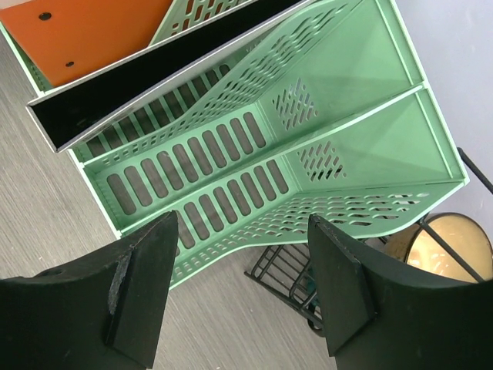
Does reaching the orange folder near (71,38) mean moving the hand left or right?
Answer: Easy: left.
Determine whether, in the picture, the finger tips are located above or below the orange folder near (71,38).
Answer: In the picture, the finger tips are below the orange folder near (71,38).
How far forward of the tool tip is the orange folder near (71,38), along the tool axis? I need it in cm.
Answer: Something like 16.4 centimetres.
